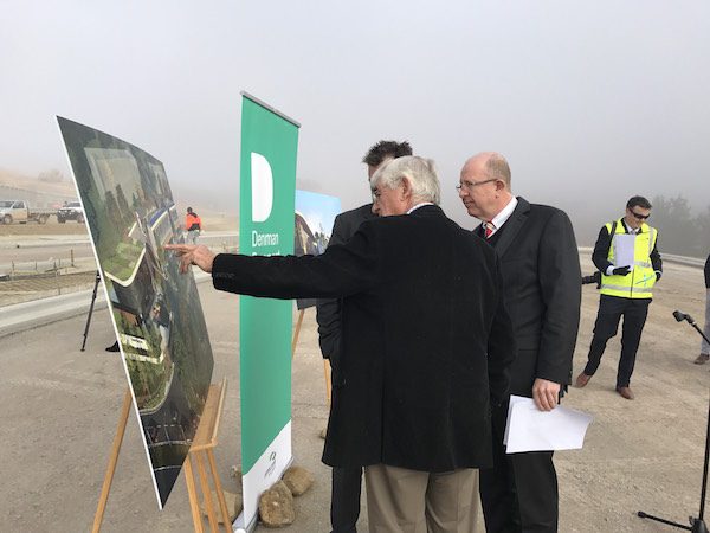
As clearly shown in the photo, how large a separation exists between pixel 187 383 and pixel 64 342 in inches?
215

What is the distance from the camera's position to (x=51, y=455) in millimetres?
3557

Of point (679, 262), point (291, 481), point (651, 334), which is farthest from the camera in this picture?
point (679, 262)

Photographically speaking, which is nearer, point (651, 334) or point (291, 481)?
point (291, 481)

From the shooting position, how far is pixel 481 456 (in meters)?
1.68

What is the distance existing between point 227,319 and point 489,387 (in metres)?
6.99

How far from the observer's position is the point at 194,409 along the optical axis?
2.00 metres

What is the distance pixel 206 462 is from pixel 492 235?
2501mm

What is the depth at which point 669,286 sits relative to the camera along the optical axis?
13.7m

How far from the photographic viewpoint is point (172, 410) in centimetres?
170

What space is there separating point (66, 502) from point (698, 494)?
388 centimetres

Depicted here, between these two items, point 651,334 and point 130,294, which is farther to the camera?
point 651,334

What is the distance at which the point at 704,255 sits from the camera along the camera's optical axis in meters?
36.7

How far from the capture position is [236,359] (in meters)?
6.13

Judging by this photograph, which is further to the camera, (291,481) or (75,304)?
(75,304)

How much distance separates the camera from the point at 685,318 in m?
2.76

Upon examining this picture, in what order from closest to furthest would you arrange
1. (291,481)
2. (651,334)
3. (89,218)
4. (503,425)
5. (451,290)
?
(89,218), (451,290), (503,425), (291,481), (651,334)

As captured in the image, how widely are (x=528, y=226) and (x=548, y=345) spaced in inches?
21.0

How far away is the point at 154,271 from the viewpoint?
176cm

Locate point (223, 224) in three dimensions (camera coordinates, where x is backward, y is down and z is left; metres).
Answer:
(-49.00, -4.06, 12.74)

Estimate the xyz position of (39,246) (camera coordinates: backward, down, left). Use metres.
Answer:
(-16.72, -0.64, 10.39)

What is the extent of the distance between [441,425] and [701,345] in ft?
23.4

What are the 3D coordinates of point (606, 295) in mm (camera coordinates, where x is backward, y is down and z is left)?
(-5023, 287, -2489)
